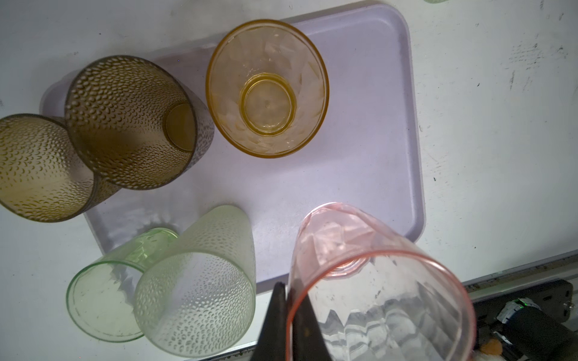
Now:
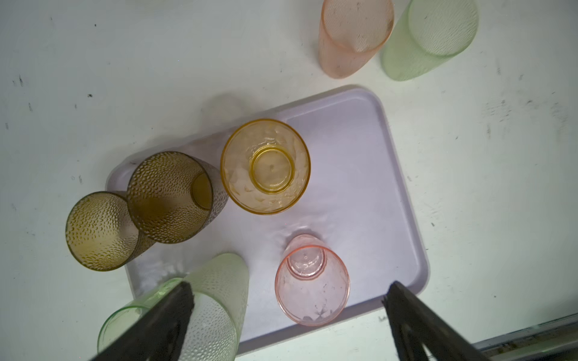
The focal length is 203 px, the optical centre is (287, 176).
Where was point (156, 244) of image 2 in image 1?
[122, 189]
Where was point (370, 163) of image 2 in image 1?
[382, 107]
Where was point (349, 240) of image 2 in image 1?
[349, 192]
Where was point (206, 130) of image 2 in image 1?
[180, 44]
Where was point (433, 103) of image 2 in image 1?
[463, 39]
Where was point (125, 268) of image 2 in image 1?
[85, 217]
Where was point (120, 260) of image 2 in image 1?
[73, 208]
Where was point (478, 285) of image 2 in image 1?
[463, 237]
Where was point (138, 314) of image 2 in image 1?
[107, 270]
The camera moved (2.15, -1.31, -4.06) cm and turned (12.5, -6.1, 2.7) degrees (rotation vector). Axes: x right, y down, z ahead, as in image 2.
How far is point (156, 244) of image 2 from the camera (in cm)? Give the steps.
In image 1: (122, 189)
Lens distortion: small
Without the rotation = (122, 189) rotated by (-12.5, 6.1, -2.7) degrees = (151, 239)
Parallax in x = 151 − 156 = -5 px, too small to triangulate
Depth by eye ≈ 27.1 cm
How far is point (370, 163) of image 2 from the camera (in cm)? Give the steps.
In image 1: (382, 107)
Lens distortion: small
Without the rotation = (382, 107) rotated by (-12.5, 6.1, -2.7) degrees = (402, 146)
Parallax in x = 402 − 370 = 32 px
Pixels from centre = 402 − 287 = 115 px
Depth = (focal length × move right − pixels from centre × move ahead) ÷ parallax = (203 × 2.15 − 115 × (-4.06)) ÷ 32 = (436.45 − (-466.9)) ÷ 32 = 903.35 ÷ 32 = 28.2 cm
